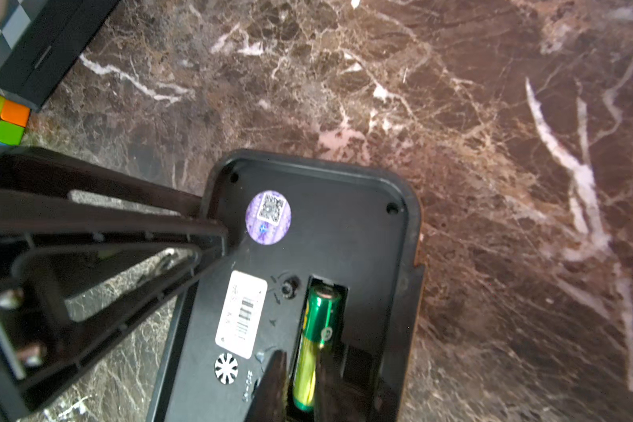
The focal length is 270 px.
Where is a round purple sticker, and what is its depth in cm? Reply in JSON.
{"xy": [268, 214], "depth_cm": 12.4}
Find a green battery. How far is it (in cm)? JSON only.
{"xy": [323, 302], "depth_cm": 10.6}
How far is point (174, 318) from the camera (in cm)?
12.6
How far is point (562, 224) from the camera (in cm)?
11.9
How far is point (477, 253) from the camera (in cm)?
12.7
